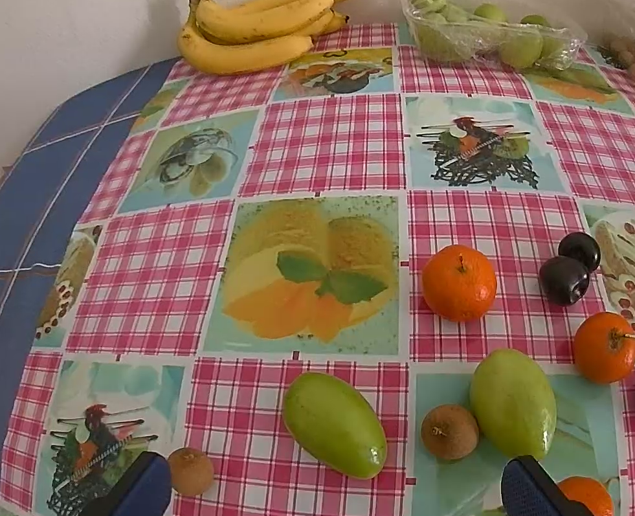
Q: Compared with pixel column 577, row 441, is pixel column 46, row 153 farther from the camera?
A: yes
Q: Tell me if pixel column 164, row 415 is farther away than pixel column 474, row 79.
A: no
Q: Where along the depth axis is pixel column 114, row 283, counting from the camera? (in centimeters)
A: 27.2 cm
Q: Which is further off, pixel column 131, row 364 or pixel column 599, row 103?
A: pixel column 599, row 103
